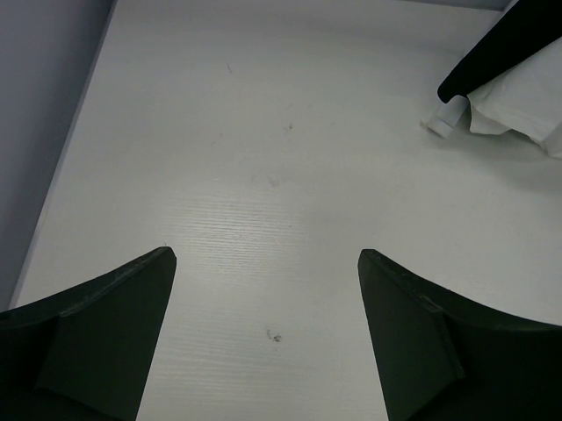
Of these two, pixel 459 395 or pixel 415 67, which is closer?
pixel 459 395

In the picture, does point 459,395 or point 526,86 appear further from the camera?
point 526,86

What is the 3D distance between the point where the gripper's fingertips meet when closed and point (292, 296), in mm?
252

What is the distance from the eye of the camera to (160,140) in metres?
0.454

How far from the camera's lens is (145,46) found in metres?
0.513

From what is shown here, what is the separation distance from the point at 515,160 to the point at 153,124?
1.652 feet

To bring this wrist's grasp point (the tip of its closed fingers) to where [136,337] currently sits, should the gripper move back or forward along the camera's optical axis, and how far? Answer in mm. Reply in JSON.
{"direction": "back", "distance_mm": 38}

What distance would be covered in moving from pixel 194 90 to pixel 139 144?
4.40 inches

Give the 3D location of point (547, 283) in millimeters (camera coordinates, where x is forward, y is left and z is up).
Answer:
(411, -328, -82)

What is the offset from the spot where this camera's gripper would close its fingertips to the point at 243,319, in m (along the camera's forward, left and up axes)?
(0.228, 0.031, -0.097)

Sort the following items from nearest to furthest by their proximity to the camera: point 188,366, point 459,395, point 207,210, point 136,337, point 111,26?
point 459,395
point 136,337
point 188,366
point 207,210
point 111,26

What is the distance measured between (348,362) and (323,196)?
0.196 m

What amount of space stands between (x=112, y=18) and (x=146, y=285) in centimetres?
57.0

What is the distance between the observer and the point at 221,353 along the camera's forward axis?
1.193 ft

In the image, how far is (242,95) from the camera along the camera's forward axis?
0.489 meters

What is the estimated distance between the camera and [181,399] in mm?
345

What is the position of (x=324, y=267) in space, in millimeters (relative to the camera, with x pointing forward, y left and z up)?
(403, -55, -61)

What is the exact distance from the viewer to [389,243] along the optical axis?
41.9 centimetres

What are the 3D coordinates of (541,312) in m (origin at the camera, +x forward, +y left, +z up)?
(0.397, -0.310, -0.113)

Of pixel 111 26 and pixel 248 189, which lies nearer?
pixel 248 189

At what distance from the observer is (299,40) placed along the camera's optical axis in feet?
1.752

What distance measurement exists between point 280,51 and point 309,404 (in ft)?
1.578

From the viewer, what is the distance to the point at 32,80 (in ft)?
1.370

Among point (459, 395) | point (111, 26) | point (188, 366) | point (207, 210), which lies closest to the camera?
point (459, 395)

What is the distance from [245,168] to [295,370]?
0.248 meters

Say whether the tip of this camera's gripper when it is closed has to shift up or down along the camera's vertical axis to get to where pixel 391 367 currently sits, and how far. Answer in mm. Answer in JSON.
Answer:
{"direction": "down", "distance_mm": 31}

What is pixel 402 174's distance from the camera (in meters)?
0.456
